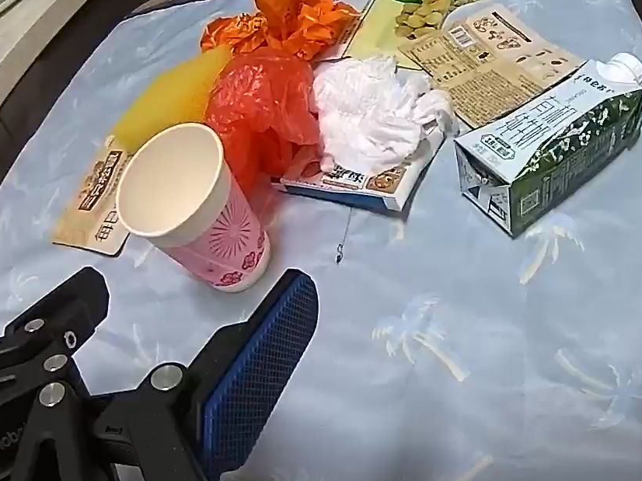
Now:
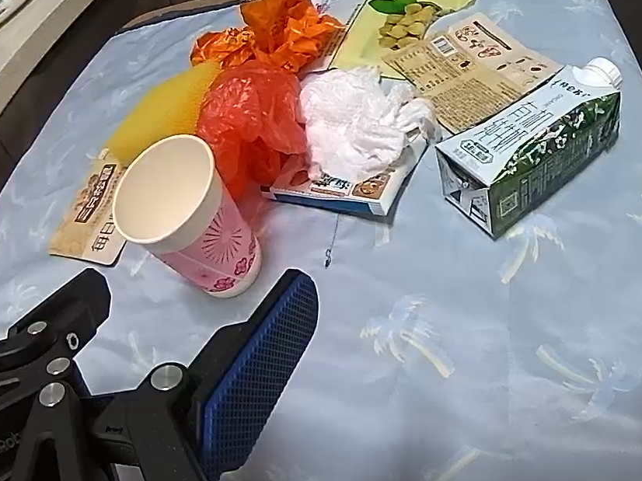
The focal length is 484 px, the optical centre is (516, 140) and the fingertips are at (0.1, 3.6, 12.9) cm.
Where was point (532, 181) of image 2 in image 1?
[554, 179]
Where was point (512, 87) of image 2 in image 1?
[532, 81]
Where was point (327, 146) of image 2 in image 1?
[341, 137]
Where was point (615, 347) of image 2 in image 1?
[632, 353]
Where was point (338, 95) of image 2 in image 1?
[353, 85]
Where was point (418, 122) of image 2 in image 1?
[435, 114]
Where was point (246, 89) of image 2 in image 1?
[258, 77]
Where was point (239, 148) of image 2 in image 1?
[250, 137]
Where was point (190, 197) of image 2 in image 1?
[197, 189]
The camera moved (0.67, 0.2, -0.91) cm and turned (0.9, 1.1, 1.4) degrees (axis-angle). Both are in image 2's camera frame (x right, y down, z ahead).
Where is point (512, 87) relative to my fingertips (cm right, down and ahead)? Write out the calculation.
Match in image 1: (532, 81)
Lens distortion: small
Without the rotation = (532, 81) rotated by (-0.9, -1.1, -1.4) degrees = (521, 88)
Disparity in x = 521 − 512 = 9 px, too small to triangulate
Estimated depth ≈ 37.2 cm
Right of the camera = (x − centre x) × depth ÷ focal length = (512 − 516) × 37.2 ÷ 484 = -0.3 cm
Down from the camera = (y − centre y) × depth ÷ focal length = (87 − 140) × 37.2 ÷ 484 = -4.1 cm
Offset = (right, down, depth) − fingertips = (-0.3, -4.1, 37.2) − (0.1, 3.6, 12.9) = (-0.4, -7.7, 24.3) cm
Between the fingers? no
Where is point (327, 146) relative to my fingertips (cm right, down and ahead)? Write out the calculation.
Match in image 1: (341, 137)
Lens distortion: small
Without the rotation = (341, 137) rotated by (-0.9, -1.1, -1.4) degrees = (330, 149)
Disparity in x = 330 − 327 = 3 px, too small to triangulate
Estimated depth ≈ 31.3 cm
Right of the camera ≈ -12.9 cm
Down from the camera ≈ 0.4 cm
Offset = (right, down, depth) − fingertips = (-12.9, 0.4, 31.3) − (0.1, 3.6, 12.9) = (-13.0, -3.2, 18.4) cm
Between the fingers? no
